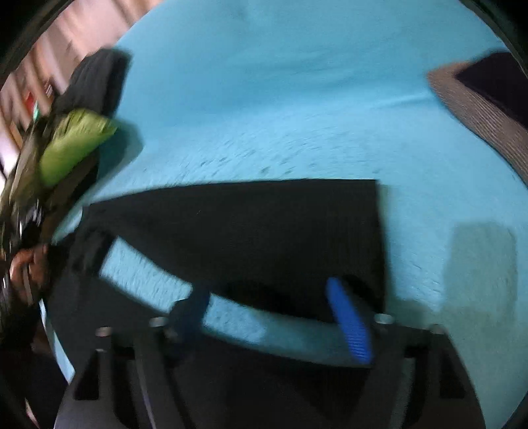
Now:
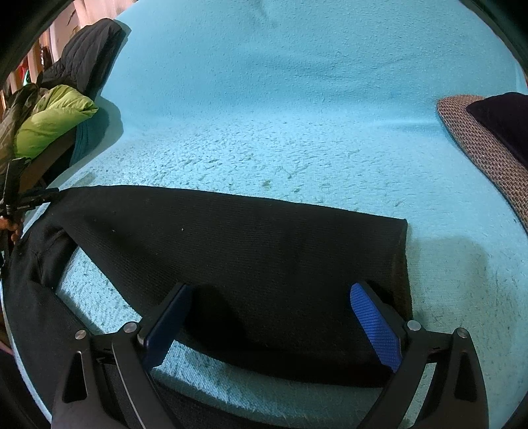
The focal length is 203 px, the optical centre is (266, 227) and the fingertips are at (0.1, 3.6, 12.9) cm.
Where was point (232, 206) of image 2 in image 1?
[235, 191]
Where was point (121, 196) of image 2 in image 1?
[149, 198]
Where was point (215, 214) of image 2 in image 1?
[223, 200]
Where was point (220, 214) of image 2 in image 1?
[227, 200]
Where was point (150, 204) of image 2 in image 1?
[173, 201]
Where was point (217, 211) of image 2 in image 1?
[225, 197]
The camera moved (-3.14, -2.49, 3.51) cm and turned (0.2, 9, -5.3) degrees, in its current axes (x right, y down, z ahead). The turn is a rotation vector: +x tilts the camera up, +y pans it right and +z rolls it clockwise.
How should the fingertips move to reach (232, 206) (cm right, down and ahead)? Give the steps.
Same point in image 1: (235, 191)
Lens distortion: small
Without the rotation = (235, 191) rotated by (-0.2, -9, 5.3) degrees = (205, 186)
Parallax in x = 205 - 232 = -27 px
Pixels from centre = 205 - 266 = -61 px
Depth = (focal length * move right - pixels from centre * move ahead) / parallax = (203 * (-3.14) - (-61) * 3.51) / (-27) = (-637.42 - (-214.11)) / (-27) = -423.31 / (-27) = 15.7 cm
Right of the camera = (x - centre x) * depth / focal length = (232 - 266) * 15.7 / 203 = -2.6 cm
Down from the camera = (y - centre y) * depth / focal length = (206 - 227) * 15.7 / 203 = -1.6 cm
Offset = (right, down, depth) - fingertips = (-2.6, -1.6, 15.7) - (0.1, 3.6, 12.9) = (-2.7, -5.2, 2.8) cm
Would the fingertips close on that exact spot? no
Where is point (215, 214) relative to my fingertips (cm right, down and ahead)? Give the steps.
Same point in image 1: (223, 200)
Lens distortion: small
Without the rotation = (223, 200) rotated by (-0.2, -9, 5.3) degrees = (191, 194)
Parallax in x = 191 - 215 = -24 px
Pixels from centre = 191 - 266 = -75 px
Depth = (focal length * move right - pixels from centre * move ahead) / parallax = (203 * (-3.14) - (-75) * 3.51) / (-24) = (-637.42 - (-263.25)) / (-24) = -374.17 / (-24) = 15.6 cm
Right of the camera = (x - centre x) * depth / focal length = (215 - 266) * 15.6 / 203 = -3.9 cm
Down from the camera = (y - centre y) * depth / focal length = (214 - 227) * 15.6 / 203 = -1.0 cm
Offset = (right, down, depth) - fingertips = (-3.9, -1.0, 15.6) - (0.1, 3.6, 12.9) = (-4.0, -4.6, 2.7) cm
Would the fingertips close on that exact spot? no
